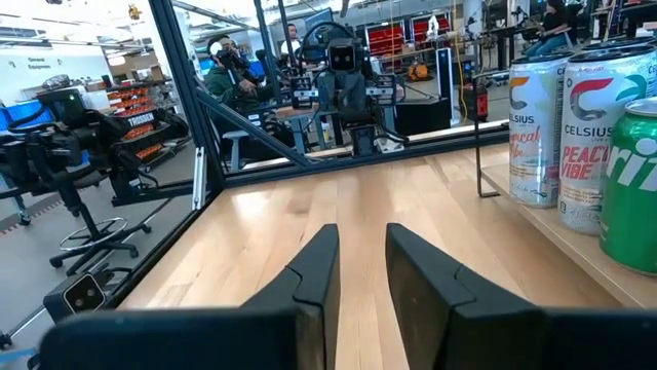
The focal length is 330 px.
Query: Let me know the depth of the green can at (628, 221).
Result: The depth is 24.0 centimetres.
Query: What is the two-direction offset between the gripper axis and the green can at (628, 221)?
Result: Move 20.9 centimetres to the right and 5.4 centimetres down.
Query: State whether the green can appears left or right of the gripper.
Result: Right, that's it.
